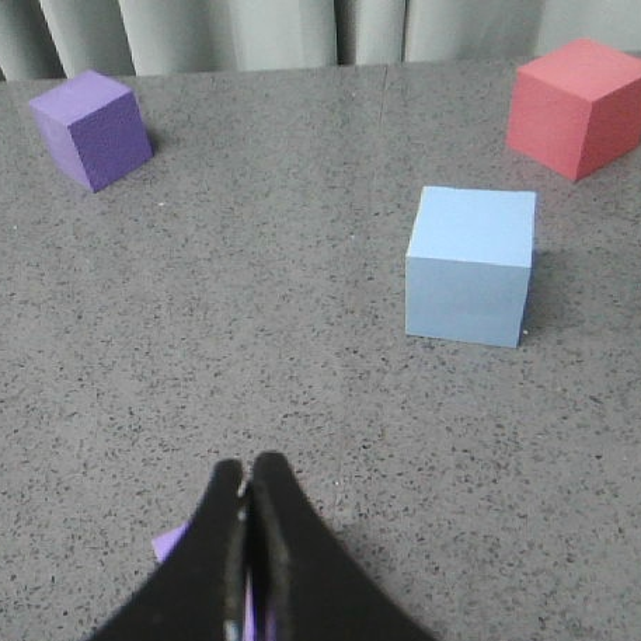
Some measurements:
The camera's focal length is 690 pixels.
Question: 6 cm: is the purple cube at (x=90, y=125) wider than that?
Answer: Yes.

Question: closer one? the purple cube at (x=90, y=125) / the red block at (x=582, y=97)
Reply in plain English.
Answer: Between the purple cube at (x=90, y=125) and the red block at (x=582, y=97), the lens is nearest to the red block.

